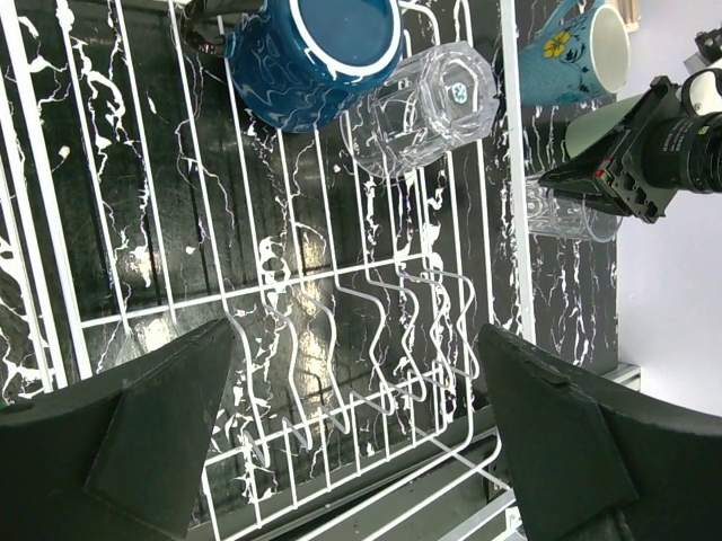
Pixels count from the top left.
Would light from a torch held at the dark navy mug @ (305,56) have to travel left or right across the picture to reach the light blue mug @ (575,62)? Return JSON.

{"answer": "right"}

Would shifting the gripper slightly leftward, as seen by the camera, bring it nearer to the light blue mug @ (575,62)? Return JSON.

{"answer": "no"}

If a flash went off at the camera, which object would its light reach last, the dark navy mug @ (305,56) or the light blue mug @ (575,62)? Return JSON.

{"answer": "the light blue mug"}

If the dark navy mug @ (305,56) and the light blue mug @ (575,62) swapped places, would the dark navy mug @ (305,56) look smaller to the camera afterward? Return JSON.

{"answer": "yes"}

